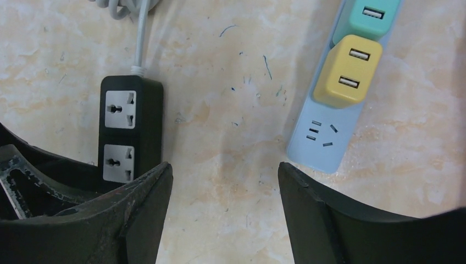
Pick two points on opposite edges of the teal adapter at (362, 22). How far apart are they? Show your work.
Physical span ≈ 3.4 cm
Edges: (338, 22), (392, 22)
Apparent span = 392 - 338 = 54 px
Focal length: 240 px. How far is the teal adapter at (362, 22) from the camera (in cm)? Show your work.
Distance from the camera = focal length * physical span / apparent span = 240 * 3.4 / 54 = 15.1 cm
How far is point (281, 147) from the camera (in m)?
0.225
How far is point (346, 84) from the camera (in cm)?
14.7
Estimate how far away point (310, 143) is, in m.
0.195
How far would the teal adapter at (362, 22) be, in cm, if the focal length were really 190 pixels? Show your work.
Distance from the camera = focal length * physical span / apparent span = 190 * 3.4 / 54 = 12.0 cm
